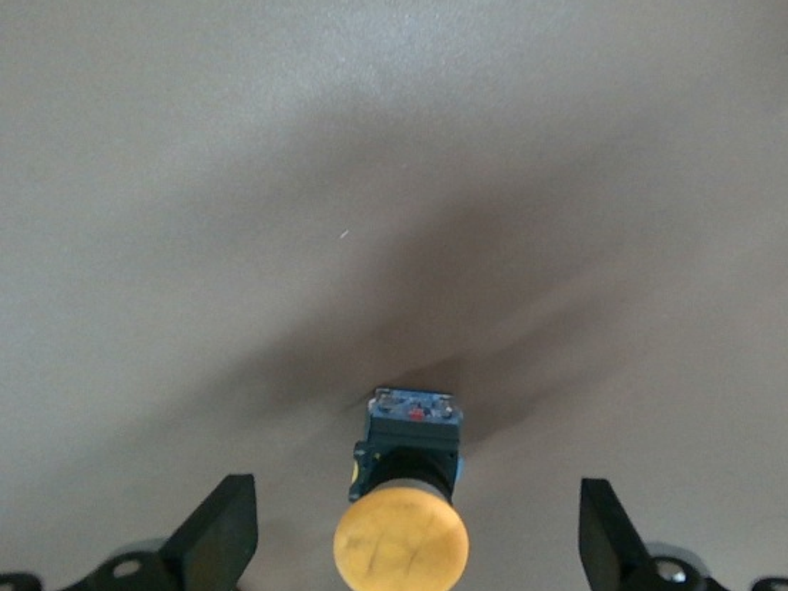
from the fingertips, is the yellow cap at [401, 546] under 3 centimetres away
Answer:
yes
